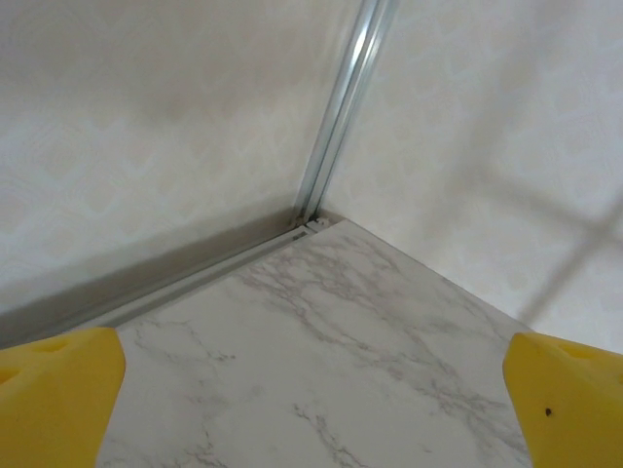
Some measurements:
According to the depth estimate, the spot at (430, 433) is 31.5 centimetres from the camera.
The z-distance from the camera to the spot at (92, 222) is 33.0 centimetres.
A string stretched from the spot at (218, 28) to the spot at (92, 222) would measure 20.2 centimetres.
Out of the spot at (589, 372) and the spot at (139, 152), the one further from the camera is the spot at (139, 152).
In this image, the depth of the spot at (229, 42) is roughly 34.6 centimetres.
